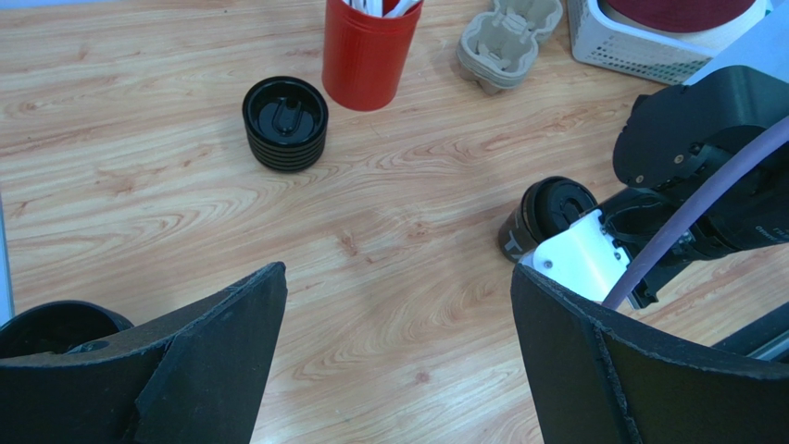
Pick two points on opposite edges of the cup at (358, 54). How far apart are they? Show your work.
Real size: about 10.1 cm
Edges: (323, 52), (405, 57)
Size in the image = sqrt((405 - 323)^2 + (57 - 52)^2) = 82 px
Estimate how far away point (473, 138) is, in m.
0.56
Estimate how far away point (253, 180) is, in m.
0.47
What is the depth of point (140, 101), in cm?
47.9
